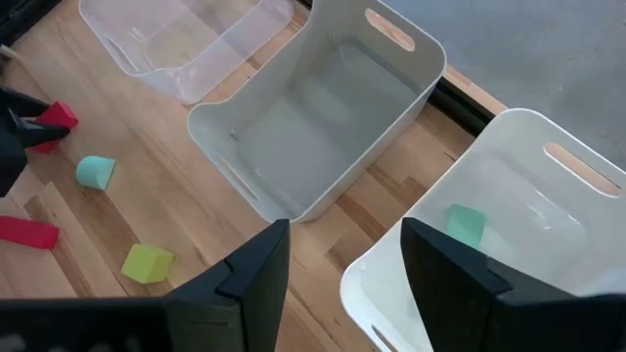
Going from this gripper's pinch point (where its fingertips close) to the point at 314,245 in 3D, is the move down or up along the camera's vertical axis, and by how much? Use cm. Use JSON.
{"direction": "down", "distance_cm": 4.9}

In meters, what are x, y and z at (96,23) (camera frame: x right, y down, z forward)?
(-0.242, -0.166, 0.341)

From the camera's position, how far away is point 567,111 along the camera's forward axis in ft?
3.810

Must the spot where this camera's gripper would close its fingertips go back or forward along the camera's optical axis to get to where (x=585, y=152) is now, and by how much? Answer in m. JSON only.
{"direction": "forward", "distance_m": 0.106}

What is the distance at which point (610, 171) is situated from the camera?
0.693 ft

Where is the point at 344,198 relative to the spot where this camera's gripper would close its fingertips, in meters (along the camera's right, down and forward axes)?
(0.015, 0.003, 0.210)

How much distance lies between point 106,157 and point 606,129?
149.2 centimetres

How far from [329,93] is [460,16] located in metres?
1.292

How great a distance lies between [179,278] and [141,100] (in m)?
0.222

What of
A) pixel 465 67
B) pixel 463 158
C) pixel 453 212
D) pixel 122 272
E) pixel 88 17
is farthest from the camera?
pixel 465 67

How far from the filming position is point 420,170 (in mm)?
312

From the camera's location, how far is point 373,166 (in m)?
0.321

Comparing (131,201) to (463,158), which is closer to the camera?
(463,158)

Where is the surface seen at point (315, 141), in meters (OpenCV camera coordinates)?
(-0.004, -0.038, 0.337)

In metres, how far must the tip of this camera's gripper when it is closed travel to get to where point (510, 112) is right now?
0.186

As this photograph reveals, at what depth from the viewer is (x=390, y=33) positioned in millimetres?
300

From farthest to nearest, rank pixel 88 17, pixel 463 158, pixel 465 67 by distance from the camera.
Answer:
pixel 465 67, pixel 88 17, pixel 463 158

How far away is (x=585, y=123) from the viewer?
1.140 meters

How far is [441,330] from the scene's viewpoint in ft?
0.255

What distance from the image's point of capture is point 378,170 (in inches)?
12.57

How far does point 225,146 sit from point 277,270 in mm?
264

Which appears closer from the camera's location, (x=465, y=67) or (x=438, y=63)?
(x=438, y=63)

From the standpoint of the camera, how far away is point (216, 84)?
1.227ft

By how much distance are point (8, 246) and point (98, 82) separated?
222mm

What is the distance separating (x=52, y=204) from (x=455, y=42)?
141.3 cm

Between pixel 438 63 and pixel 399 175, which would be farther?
pixel 399 175

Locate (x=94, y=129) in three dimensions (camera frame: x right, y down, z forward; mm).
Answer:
(-278, -59, 390)
